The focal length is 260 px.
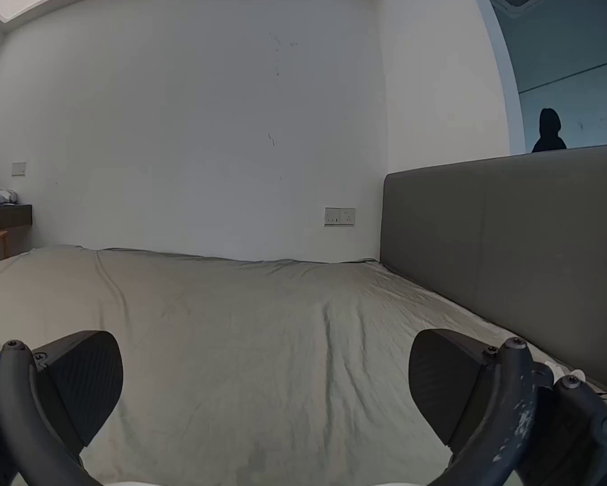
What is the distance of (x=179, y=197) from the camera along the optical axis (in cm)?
122.7

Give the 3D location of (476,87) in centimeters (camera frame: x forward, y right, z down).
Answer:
(68.6, 66.4, -53.0)

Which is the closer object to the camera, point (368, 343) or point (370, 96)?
point (368, 343)

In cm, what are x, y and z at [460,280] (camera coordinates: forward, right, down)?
(79.6, 55.2, 14.5)

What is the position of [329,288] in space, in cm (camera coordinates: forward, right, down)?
(100.8, 10.5, 18.1)

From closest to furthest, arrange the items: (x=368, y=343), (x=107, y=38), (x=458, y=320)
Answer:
(x=368, y=343) → (x=458, y=320) → (x=107, y=38)

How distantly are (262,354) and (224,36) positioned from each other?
1.573 m

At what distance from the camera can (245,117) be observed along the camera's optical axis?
121.3 centimetres

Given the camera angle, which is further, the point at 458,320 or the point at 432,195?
the point at 432,195

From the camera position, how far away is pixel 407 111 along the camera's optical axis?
1154 mm

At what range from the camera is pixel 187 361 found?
0.472 m

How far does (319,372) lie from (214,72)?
1.448m

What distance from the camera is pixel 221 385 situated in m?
0.424

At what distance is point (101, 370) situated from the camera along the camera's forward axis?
63mm

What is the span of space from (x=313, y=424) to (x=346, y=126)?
136.6 cm

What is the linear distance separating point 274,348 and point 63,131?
1723 mm

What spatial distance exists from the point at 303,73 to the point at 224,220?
0.941 meters

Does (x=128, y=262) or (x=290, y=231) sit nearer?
(x=128, y=262)

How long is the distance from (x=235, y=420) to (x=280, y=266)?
95.7 cm

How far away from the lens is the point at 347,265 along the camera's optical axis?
135.1cm

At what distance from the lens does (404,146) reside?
122.3 cm

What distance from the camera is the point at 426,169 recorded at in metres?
0.992

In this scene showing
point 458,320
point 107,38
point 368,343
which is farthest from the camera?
point 107,38
